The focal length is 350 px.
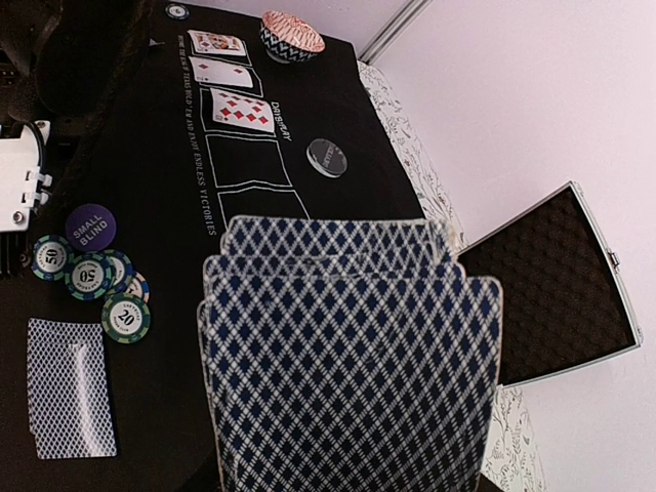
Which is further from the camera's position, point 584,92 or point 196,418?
point 584,92

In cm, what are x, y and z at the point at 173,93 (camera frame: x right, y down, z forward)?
(-18.6, -17.9, 36.1)

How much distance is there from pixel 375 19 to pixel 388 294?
31.24 inches

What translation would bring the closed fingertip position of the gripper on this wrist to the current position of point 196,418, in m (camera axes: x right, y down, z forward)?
(-0.104, 0.082, 0.139)

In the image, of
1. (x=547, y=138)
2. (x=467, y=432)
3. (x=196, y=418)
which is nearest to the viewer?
(x=467, y=432)

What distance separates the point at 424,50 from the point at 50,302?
0.748 m

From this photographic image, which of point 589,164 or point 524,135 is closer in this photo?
point 589,164

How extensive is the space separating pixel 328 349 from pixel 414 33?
783mm

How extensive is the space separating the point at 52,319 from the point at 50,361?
33mm

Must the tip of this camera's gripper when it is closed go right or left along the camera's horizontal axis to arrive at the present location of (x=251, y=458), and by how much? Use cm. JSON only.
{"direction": "left", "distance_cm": 1.6}

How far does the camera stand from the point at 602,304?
0.307m

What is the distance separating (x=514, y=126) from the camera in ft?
1.677

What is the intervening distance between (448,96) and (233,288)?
66.6 centimetres

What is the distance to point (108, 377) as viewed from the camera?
0.684ft

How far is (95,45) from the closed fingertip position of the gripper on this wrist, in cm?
16.0

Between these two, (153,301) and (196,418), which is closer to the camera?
(196,418)

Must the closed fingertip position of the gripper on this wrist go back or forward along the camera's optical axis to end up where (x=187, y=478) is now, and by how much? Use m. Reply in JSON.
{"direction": "forward", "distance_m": 0.112}

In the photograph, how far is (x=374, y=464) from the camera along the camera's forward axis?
6.1 centimetres

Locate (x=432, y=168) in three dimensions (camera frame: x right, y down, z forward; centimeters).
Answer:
(19.6, -14.5, 64.2)

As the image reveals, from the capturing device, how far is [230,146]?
0.376 meters

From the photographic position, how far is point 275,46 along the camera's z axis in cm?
47.2

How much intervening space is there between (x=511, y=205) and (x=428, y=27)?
417mm

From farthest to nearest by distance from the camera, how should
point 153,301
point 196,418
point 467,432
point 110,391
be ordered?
point 153,301 > point 196,418 > point 110,391 > point 467,432

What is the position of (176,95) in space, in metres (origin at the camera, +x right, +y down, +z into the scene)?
(-0.182, -0.176, 0.362)

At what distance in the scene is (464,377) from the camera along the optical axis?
62 millimetres

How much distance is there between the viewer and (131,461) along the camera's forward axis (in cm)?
18.9

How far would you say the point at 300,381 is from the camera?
6.1 cm
